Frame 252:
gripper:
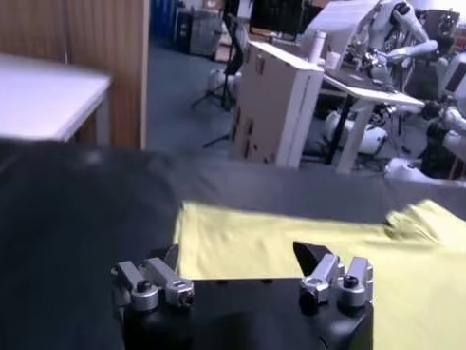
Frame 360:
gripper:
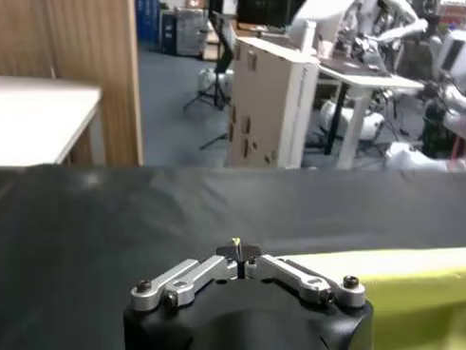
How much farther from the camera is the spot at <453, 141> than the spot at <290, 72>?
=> 0.88m.
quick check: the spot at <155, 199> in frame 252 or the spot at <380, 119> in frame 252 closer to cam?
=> The spot at <155, 199> in frame 252.
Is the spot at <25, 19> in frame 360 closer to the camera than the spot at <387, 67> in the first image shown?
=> Yes.
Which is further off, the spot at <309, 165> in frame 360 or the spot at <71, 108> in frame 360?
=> The spot at <309, 165> in frame 360.
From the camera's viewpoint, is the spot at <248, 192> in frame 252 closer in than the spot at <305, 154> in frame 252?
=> Yes.
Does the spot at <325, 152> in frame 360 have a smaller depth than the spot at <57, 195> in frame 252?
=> No.
